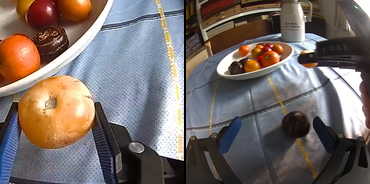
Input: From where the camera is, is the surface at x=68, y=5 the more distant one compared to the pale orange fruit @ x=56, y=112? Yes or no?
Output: yes
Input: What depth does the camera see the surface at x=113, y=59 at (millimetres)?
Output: 197
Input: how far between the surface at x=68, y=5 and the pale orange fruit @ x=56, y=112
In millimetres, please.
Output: 145
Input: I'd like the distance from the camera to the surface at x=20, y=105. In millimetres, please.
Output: 110
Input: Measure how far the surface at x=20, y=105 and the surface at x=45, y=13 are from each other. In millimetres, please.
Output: 140
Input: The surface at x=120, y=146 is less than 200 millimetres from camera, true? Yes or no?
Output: yes
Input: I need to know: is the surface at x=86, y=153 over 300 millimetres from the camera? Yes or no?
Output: no
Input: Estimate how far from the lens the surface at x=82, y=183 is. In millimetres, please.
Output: 145
